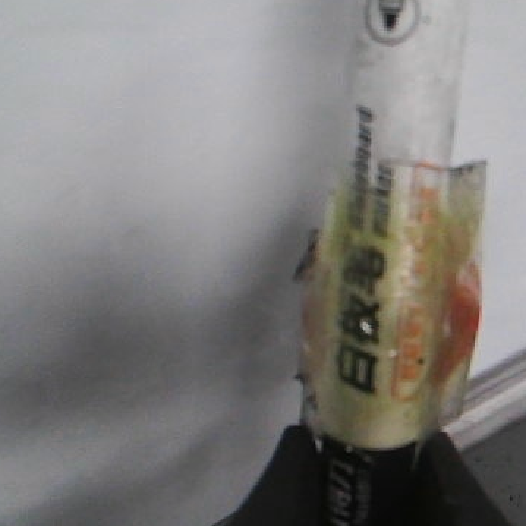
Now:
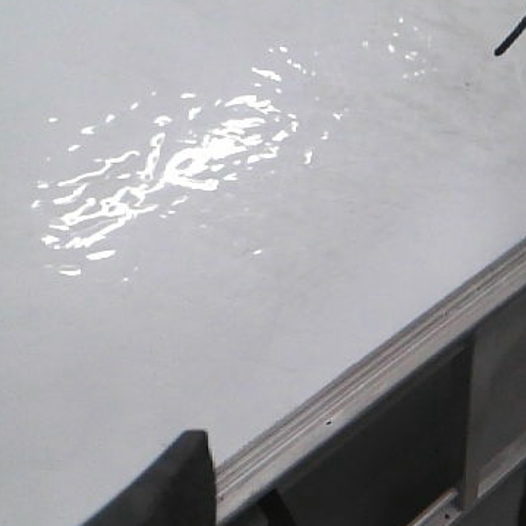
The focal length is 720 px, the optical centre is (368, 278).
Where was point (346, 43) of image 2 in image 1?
out of view
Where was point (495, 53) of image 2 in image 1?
out of view
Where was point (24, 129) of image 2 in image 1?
out of view
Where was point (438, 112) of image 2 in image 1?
out of view
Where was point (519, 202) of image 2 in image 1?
out of view
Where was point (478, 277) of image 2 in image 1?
out of view
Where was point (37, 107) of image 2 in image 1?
out of view
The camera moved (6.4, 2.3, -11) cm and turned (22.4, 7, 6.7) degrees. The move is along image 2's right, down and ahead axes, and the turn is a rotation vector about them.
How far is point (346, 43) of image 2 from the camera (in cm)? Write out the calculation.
Match in image 1: out of view, so can't triangulate
Depth by eye ~ 27.8 cm
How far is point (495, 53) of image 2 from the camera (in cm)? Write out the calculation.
Match in image 1: out of view, so can't triangulate
Depth by eye ~ 30.8 cm
